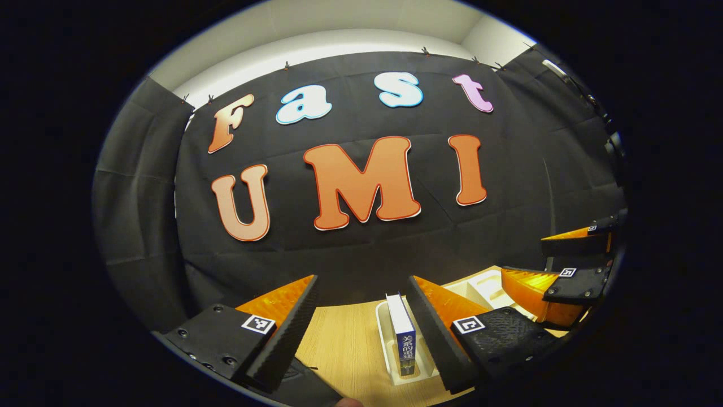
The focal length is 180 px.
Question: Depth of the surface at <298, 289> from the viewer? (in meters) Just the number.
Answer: 0.119

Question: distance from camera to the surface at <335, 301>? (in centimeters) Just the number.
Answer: 66.4

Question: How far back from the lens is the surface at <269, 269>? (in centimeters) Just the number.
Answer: 62.5

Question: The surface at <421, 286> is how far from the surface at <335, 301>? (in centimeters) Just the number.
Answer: 67.3

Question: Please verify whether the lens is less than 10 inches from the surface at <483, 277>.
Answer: No.

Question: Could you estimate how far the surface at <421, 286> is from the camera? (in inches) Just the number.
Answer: 5.0

